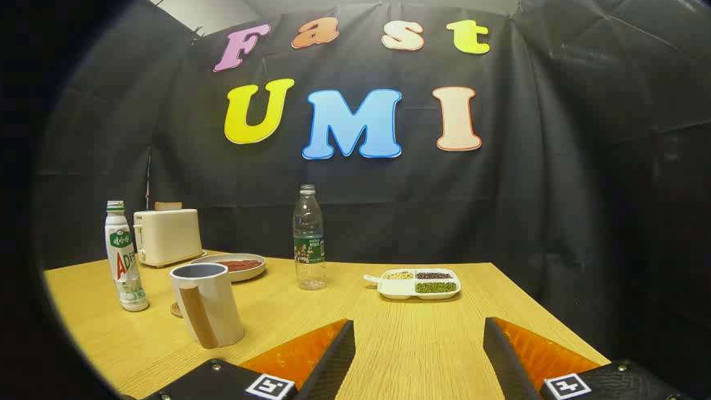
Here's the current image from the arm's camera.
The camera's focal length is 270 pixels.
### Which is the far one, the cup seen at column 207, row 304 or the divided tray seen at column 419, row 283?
divided tray

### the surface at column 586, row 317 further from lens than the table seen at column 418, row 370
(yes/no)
yes

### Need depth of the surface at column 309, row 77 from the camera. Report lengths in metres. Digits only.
0.950

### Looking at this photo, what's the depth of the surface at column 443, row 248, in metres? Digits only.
0.822

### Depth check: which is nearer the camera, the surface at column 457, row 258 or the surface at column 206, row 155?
surface at column 457, row 258

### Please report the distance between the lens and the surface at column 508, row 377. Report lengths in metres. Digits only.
0.073

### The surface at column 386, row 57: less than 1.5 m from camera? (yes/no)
yes

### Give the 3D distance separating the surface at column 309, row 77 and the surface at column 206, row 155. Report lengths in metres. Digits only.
0.555

